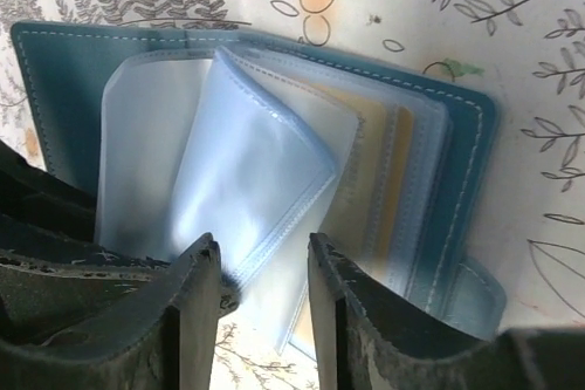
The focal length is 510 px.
In 3D, how far are the fingertips from the small blue card holder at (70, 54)?
A. 12.5 centimeters
B. 8.9 centimeters
B
